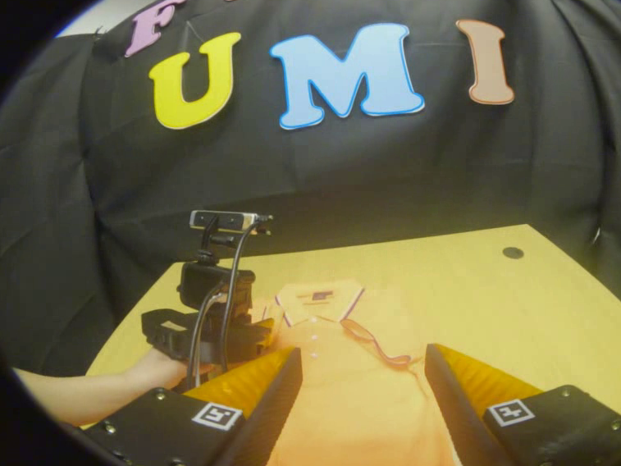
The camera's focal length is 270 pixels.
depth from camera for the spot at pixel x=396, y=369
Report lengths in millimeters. Maybe 309 mm.
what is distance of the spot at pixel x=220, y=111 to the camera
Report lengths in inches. Around 23.6 in.
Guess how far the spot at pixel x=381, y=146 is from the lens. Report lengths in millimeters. About 569 mm from the camera.
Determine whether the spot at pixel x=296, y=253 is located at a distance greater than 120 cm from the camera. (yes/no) No
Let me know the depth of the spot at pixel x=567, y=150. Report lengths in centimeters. Roughly 42.8 cm from the viewpoint.
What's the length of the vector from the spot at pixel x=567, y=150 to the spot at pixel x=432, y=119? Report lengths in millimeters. Roughly 436 mm in a straight line.
